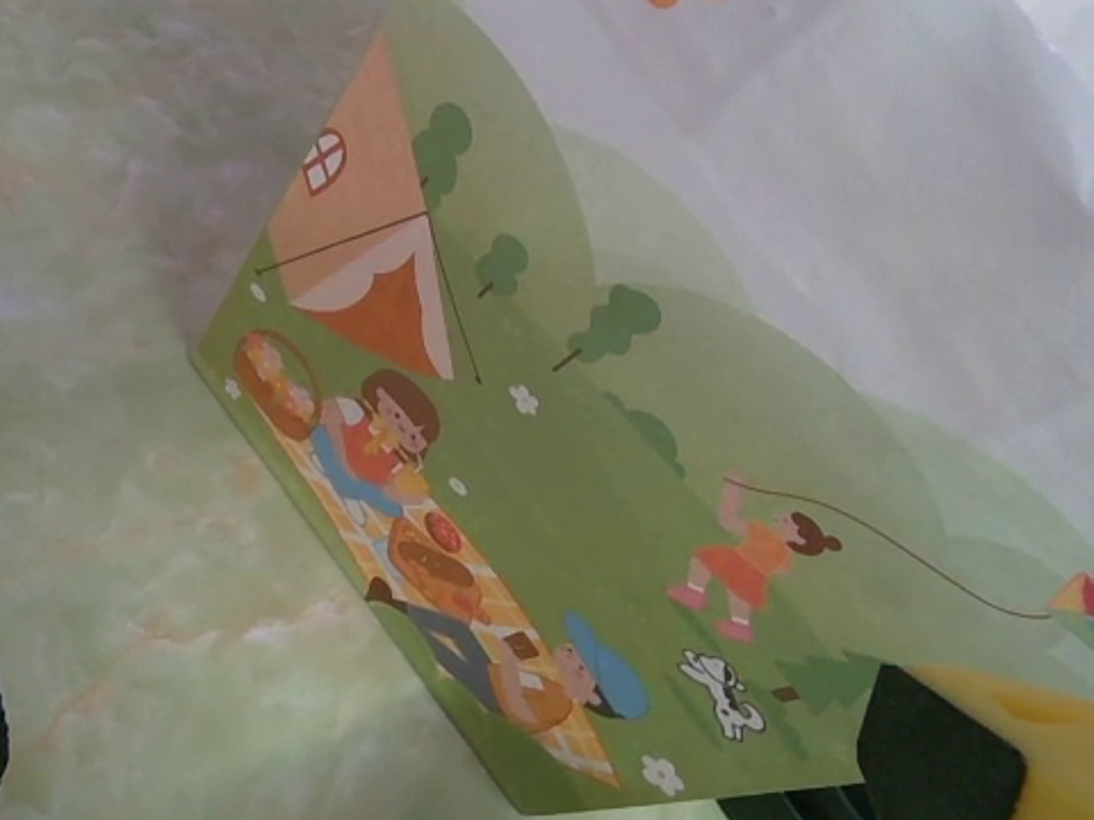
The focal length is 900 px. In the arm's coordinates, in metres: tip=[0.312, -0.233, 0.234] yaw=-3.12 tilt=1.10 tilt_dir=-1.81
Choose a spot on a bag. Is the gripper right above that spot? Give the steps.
Bag: at (680, 331)
Going straight down, the gripper lands at: (98, 799)
Gap right in the image ≈ 0.072 m
Gap up in the image ≈ 0.079 m
Image right, in the arm's axes = (cos(yaw), sin(yaw)) = (cos(-3.12), sin(-3.12)) = (-1.000, -0.022)
Image up, in the arm's axes = (-sin(yaw), cos(yaw)) = (0.022, -1.000)
Move = gap right × image right + gap up × image up = 0.072 × (-1.000, -0.022) + 0.079 × (0.022, -1.000) = (-0.070, -0.081) m
Goal = tip + move = (0.312, -0.233) + (-0.070, -0.081) = (0.242, -0.314) m
Length of the move = √((-0.070)² + (-0.081)²) = 0.107 m
Lined up (within 0.02 m)? 0.107 ≥ 0.02, so no
